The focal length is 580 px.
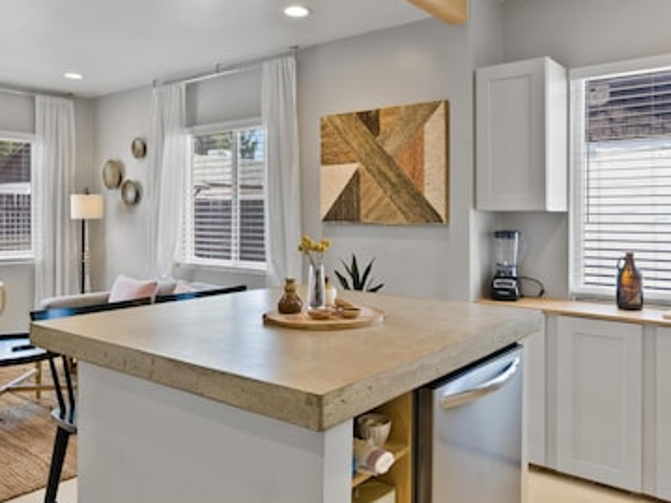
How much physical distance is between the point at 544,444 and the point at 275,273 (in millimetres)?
2354

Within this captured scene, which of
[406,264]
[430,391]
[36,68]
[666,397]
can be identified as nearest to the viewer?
[430,391]

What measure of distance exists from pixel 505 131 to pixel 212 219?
3.08 metres

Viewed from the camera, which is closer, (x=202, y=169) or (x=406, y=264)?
(x=406, y=264)

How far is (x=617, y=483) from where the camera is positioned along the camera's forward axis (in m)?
2.85

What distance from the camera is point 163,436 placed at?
5.13ft

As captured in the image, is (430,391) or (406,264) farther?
(406,264)

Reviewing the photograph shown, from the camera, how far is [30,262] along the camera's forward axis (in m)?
6.28

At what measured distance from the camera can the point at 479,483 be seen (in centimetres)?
178

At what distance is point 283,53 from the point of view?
463 cm

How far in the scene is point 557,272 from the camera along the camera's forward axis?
3384 millimetres

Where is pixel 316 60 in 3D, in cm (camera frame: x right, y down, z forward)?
(-14, -147, 438)

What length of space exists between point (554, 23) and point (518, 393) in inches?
93.4

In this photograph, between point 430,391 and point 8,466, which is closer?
point 430,391

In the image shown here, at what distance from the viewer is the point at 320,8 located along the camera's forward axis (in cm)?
356

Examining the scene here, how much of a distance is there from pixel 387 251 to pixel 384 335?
232cm

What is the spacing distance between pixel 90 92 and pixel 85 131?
0.48 meters

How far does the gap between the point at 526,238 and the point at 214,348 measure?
8.19ft

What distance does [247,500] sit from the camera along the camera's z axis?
1366 millimetres

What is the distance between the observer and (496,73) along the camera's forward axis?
327 centimetres

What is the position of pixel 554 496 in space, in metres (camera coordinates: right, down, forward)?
(1.08, 1.20, 2.88)

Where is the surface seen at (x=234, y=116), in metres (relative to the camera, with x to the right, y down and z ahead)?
(-0.89, -1.21, 5.18)

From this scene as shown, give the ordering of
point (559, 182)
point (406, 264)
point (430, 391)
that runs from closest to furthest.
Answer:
point (430, 391) < point (559, 182) < point (406, 264)
